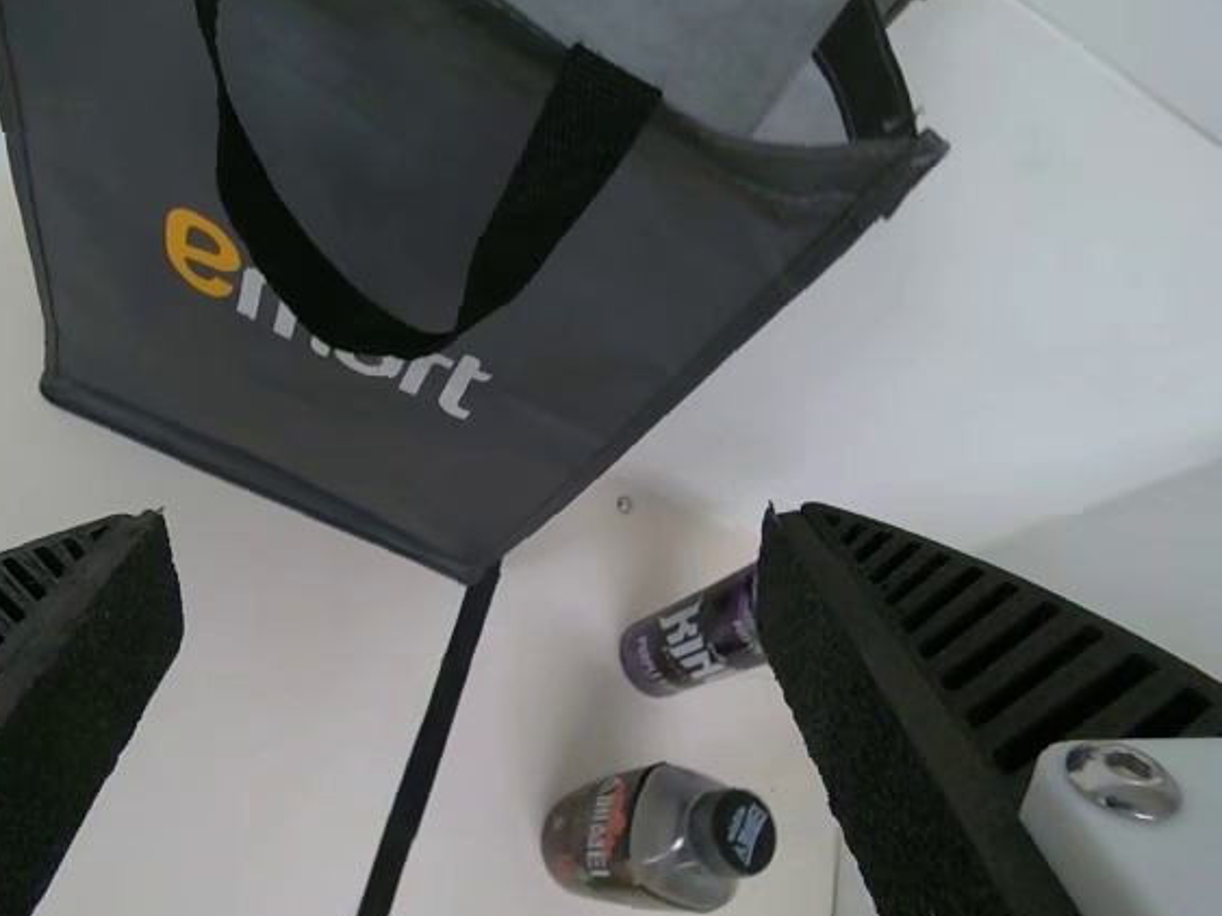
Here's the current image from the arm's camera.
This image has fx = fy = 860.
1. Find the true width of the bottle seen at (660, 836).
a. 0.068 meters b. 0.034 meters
a
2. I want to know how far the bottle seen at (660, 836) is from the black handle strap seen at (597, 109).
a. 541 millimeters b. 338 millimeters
b
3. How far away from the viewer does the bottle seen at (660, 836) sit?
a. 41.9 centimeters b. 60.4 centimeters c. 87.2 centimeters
a
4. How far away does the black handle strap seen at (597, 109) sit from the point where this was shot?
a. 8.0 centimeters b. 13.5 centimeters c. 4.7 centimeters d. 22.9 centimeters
d
